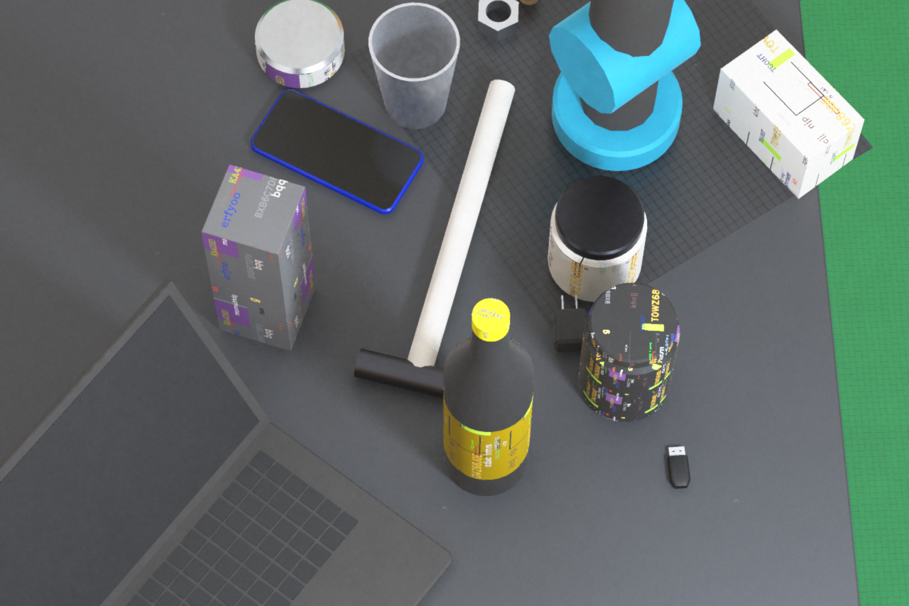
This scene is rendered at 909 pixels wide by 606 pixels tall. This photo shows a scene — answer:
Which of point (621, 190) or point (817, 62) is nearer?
point (621, 190)

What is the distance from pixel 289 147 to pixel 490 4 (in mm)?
245

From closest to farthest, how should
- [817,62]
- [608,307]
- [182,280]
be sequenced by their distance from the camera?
[608,307]
[182,280]
[817,62]

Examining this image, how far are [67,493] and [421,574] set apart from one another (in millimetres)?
319

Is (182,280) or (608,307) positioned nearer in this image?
(608,307)

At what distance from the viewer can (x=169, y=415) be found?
2242mm

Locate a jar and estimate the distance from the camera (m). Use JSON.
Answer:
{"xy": [596, 237], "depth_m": 2.313}

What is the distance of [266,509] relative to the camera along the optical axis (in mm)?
2294

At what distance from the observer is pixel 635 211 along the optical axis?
2.33 meters

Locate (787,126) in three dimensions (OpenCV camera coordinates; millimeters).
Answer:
(307, -162, 2385)

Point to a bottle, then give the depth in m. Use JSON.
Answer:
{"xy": [487, 404], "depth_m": 2.137}

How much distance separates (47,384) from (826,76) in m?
1.52

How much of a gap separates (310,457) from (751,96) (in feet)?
1.73

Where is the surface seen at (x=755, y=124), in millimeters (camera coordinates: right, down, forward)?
(281, -167, 2420)

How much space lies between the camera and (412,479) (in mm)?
2320

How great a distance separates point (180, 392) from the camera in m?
2.24

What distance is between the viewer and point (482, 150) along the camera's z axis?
2434 mm

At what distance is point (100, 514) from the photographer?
2.22 meters

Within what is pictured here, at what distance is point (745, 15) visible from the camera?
252.7 cm
